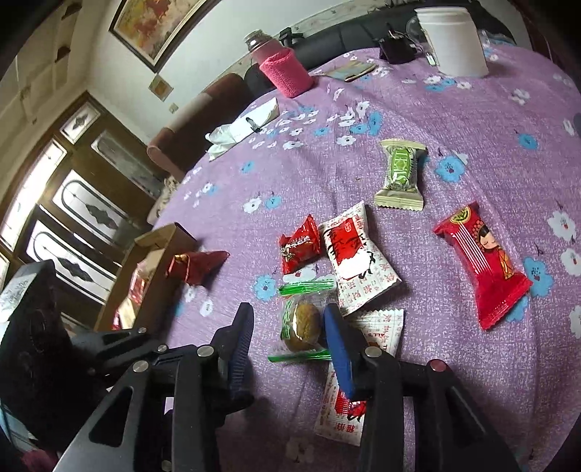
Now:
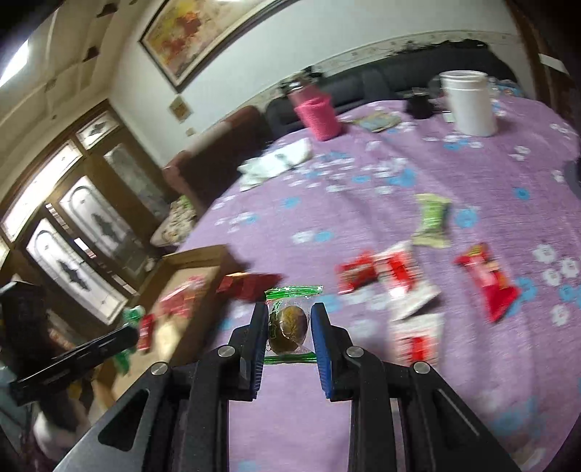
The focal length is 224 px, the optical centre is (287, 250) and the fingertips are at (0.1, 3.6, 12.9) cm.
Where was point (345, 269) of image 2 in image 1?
[288, 243]
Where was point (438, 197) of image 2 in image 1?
[409, 142]
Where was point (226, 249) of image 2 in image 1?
[180, 227]
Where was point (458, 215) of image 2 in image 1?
[438, 164]
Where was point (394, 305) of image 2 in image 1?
[339, 295]
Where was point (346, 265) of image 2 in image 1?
[289, 237]
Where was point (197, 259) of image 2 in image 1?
[159, 240]
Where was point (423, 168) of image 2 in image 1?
[397, 111]
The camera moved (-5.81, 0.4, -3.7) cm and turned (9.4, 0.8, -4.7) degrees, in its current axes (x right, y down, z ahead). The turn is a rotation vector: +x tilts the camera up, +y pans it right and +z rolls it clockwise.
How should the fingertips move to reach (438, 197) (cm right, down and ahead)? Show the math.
Same point in image 1: (409, 142)
Lens distortion: too large to triangulate
Estimated depth ≈ 18.2 cm
Right of the camera ≈ 15.2 cm
Down from the camera ≈ -5.3 cm
Offset = (right, down, depth) − fingertips = (15.2, -5.3, 18.2) − (0.1, 3.6, 12.9) = (15.1, -8.9, 5.3) cm
Would the fingertips close on that exact spot? no
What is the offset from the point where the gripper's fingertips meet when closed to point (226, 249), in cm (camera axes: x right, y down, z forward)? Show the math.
Same point in image 1: (180, 227)
Lens distortion: too large to triangulate
Estimated depth ≈ 29.1 cm
Right of the camera ≈ -8.1 cm
Down from the camera ≈ -0.1 cm
Offset = (right, down, depth) − fingertips = (-8.1, -0.1, 29.1) − (0.1, 3.6, 12.9) = (-8.2, -3.7, 16.2) cm
Would the fingertips close on that exact spot? no
